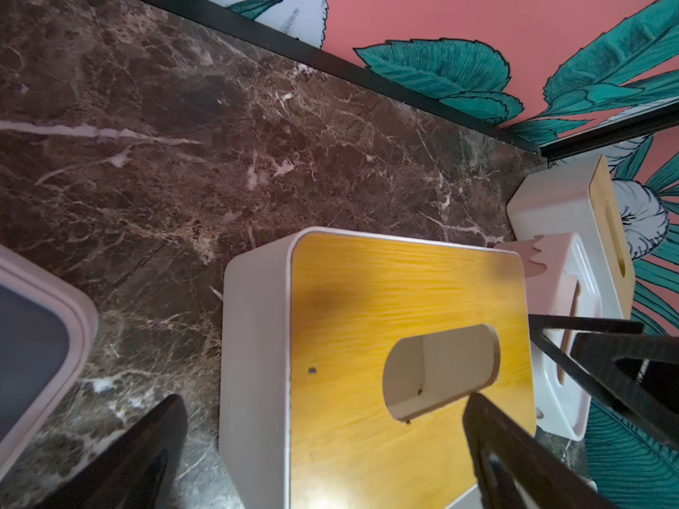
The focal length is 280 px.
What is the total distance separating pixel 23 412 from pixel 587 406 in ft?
1.405

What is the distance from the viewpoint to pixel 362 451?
12.0 centimetres

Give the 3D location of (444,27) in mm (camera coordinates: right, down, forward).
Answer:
(100, -206, 277)

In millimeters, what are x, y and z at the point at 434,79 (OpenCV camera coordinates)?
(114, -201, 352)

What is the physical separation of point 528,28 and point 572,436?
0.381 meters

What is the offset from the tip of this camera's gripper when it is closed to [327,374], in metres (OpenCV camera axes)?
(0.001, -0.004, 0.016)

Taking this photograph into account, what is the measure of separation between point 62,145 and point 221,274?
101 mm

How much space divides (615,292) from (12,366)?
1.847ft

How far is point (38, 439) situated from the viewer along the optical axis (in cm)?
12.3

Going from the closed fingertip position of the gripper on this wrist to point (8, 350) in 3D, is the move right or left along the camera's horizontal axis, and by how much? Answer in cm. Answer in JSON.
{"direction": "left", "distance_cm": 9.5}

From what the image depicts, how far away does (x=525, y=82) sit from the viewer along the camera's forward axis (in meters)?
0.386

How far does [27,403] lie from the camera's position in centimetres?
8.3

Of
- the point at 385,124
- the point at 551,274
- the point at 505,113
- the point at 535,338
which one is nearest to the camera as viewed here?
the point at 535,338

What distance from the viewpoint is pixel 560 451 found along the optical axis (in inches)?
19.23

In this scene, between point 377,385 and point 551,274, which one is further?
point 551,274

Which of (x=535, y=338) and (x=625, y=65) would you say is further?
(x=625, y=65)

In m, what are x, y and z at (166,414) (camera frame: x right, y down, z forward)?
(-0.052, 0.044, 0.082)

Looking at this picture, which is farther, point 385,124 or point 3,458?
point 385,124

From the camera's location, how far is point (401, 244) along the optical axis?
0.475 ft

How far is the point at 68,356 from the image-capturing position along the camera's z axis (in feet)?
0.295

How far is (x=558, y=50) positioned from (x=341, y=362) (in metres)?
0.415

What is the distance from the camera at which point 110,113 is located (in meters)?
0.148

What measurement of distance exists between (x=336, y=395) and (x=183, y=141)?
0.532 feet

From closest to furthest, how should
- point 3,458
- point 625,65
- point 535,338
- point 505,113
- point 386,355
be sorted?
1. point 3,458
2. point 386,355
3. point 535,338
4. point 625,65
5. point 505,113

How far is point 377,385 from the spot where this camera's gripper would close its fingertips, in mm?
39

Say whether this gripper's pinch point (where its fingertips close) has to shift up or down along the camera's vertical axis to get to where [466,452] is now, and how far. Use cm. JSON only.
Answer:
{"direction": "down", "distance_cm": 5.4}

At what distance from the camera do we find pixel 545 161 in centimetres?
56.8
